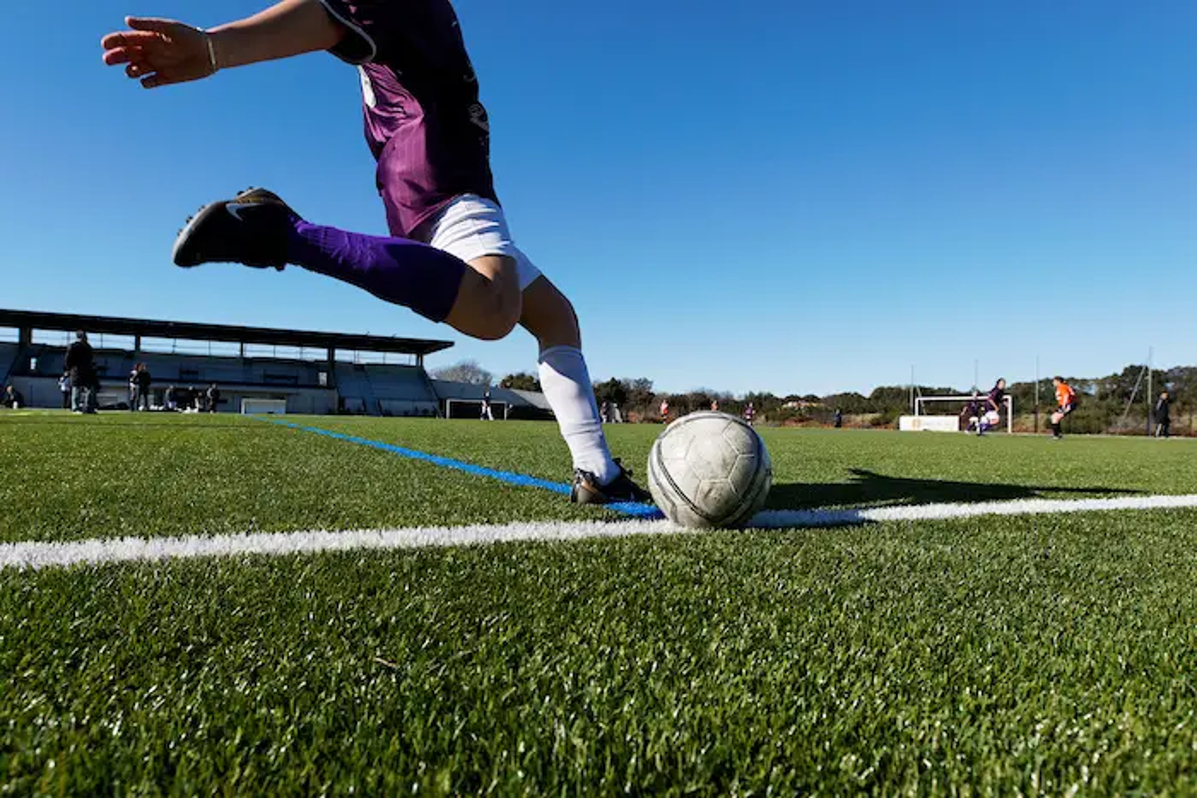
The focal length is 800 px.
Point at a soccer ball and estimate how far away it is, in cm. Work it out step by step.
Position in the image: (710, 472)
Opposite edges: (648, 463), (772, 481)
Span in pixels = √((772 - 648)² + (481 - 463)²) = 125 px
True span ≈ 23.5 cm
Distance from the camera = focal length · true span / span in pixels = 800 · 23.5 / 125 = 150.4 cm
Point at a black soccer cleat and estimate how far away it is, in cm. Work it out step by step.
Position in the image: (238, 233)
Opposite edges: (175, 246), (298, 217)
Span in pixels = √((298 - 175)² + (246 - 217)²) = 126 px
True span ≈ 22.3 cm
Distance from the camera = focal length · true span / span in pixels = 800 · 22.3 / 126 = 141.6 cm
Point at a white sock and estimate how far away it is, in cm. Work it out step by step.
Position in the image: (577, 410)
Opposite edges: (553, 347), (604, 484)
Span in pixels = √((604 - 553)² + (484 - 347)²) = 146 px
True span ≈ 33.6 cm
Distance from the camera = focal length · true span / span in pixels = 800 · 33.6 / 146 = 184.1 cm
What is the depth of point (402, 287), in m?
1.486
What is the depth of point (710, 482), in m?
1.496
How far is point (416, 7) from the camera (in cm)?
153.2
